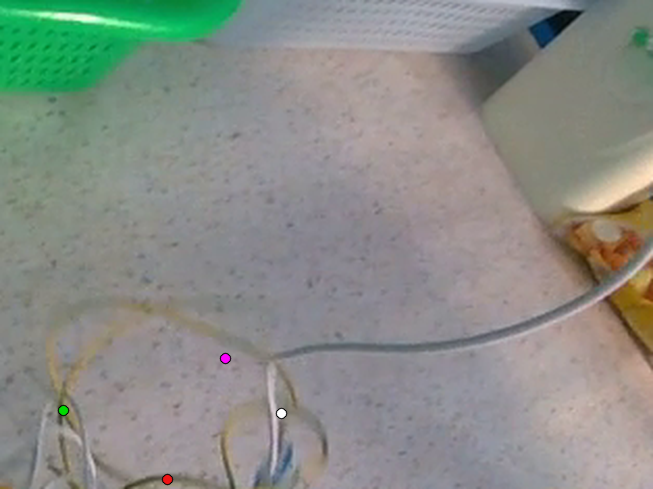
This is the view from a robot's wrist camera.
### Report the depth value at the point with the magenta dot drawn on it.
38.4 cm.

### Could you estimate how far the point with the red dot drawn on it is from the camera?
33.6 cm.

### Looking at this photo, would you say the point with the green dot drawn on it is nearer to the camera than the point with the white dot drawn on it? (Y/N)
Y.

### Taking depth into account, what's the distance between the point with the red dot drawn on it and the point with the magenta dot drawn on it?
6.8 cm.

